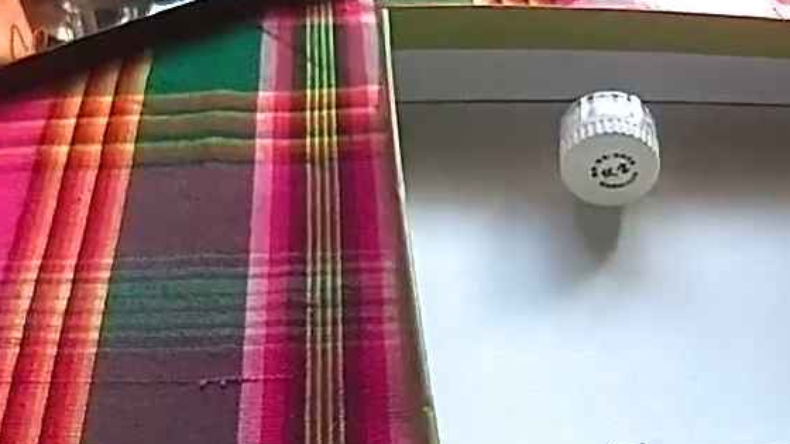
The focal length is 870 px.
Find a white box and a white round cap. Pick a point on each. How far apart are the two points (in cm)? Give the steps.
White box: at (778, 323), depth ≈ 21.7 cm
White round cap: at (605, 151), depth ≈ 22.4 cm
Gap across the image ≈ 6.4 cm
Depth gap = 22.4 − 21.7 = 0.7 cm
Distance = √(gap across the image² + depth gap²) = √(6.4² + 0.7²) = 6.4 cm
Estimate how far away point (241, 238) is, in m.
0.226
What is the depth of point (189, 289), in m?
0.213
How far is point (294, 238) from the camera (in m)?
0.227
